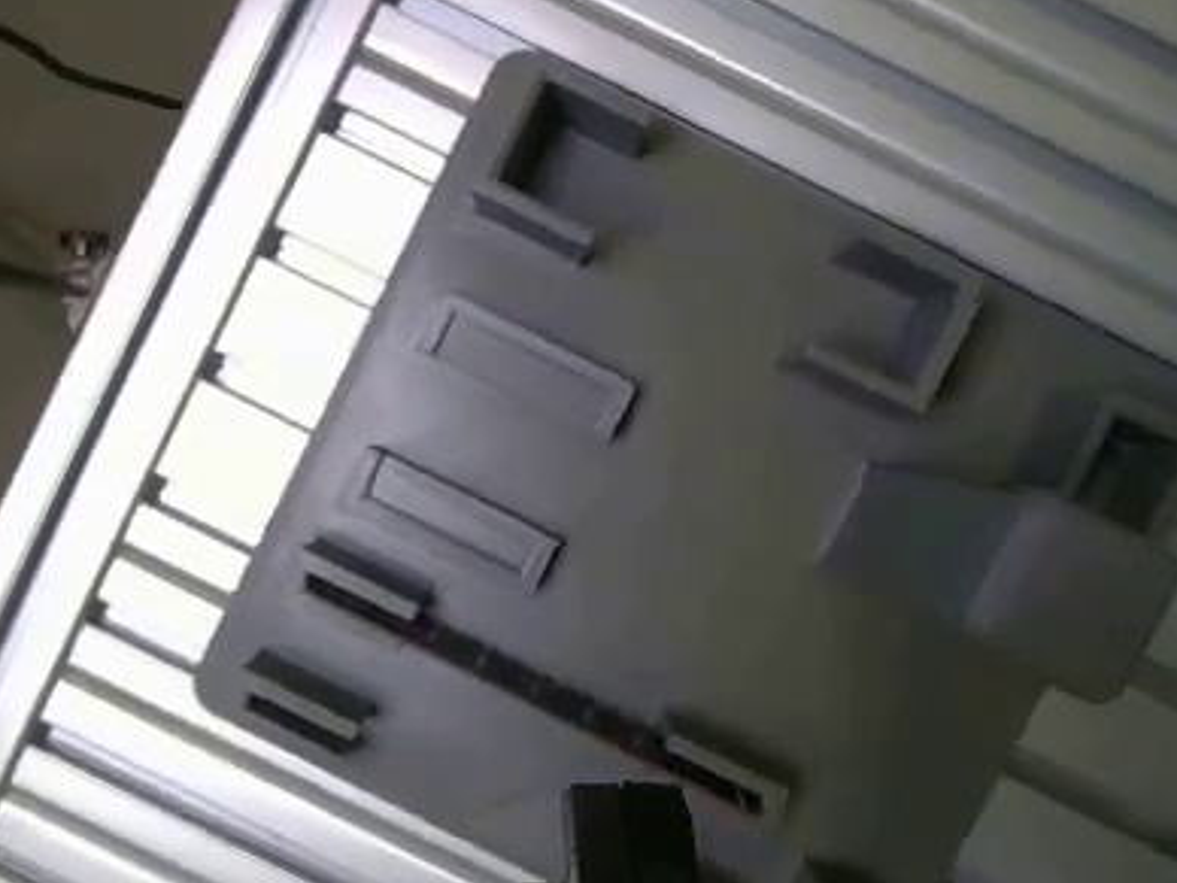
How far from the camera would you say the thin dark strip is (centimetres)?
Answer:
~32.7 cm.
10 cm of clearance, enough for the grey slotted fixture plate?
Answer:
No.
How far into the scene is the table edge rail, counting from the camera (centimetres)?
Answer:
~34.3 cm.
